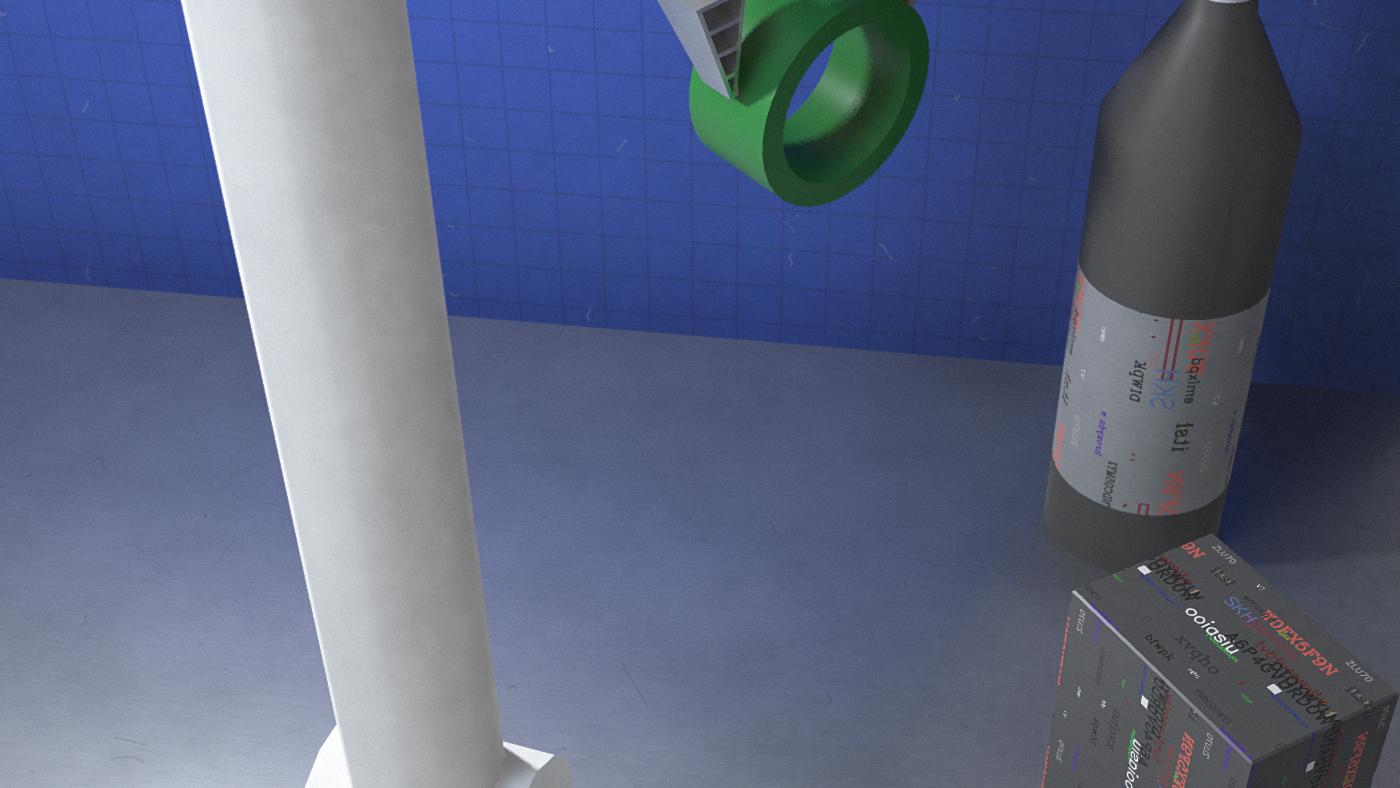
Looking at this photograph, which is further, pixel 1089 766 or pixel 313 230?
pixel 1089 766

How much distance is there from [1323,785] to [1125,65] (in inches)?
19.31

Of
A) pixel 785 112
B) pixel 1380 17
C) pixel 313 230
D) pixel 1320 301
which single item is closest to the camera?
pixel 313 230

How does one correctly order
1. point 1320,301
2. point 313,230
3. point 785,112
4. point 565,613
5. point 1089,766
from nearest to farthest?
1. point 313,230
2. point 1089,766
3. point 785,112
4. point 565,613
5. point 1320,301

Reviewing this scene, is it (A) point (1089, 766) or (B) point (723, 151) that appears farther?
(B) point (723, 151)

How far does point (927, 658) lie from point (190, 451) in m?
0.41

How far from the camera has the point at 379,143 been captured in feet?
1.31

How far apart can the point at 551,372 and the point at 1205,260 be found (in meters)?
0.40

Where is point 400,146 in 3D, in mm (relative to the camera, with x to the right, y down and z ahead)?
(-64, -53, 406)

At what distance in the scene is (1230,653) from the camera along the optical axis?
2.122ft

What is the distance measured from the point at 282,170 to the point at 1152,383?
0.56 metres

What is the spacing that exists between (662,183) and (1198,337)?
0.37m

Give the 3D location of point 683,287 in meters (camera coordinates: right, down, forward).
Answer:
(-0.010, -0.065, 1.150)

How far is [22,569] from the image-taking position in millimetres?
947

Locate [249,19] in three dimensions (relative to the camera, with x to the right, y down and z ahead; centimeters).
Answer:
(-8.9, -7.4, 37.4)

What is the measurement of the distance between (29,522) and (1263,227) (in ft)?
2.06

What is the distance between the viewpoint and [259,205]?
1.325 ft

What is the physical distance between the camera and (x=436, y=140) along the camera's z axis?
111.4 centimetres

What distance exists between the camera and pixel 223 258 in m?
1.19

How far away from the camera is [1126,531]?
924 mm

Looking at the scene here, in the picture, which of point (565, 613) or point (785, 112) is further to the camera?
point (565, 613)

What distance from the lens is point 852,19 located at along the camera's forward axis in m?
0.79

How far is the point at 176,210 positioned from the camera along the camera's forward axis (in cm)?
117.3
